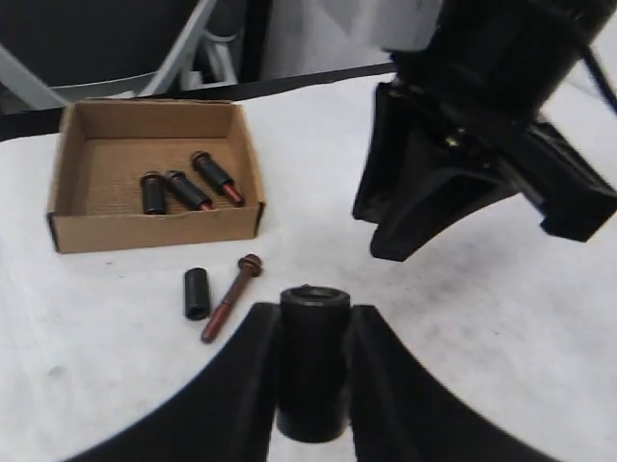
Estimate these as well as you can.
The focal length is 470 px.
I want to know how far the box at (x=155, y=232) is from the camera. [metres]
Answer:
0.357
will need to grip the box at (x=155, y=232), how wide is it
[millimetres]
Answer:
160
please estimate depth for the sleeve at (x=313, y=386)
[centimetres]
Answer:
10.7
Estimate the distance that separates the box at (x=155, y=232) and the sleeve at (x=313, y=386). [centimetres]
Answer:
27.7
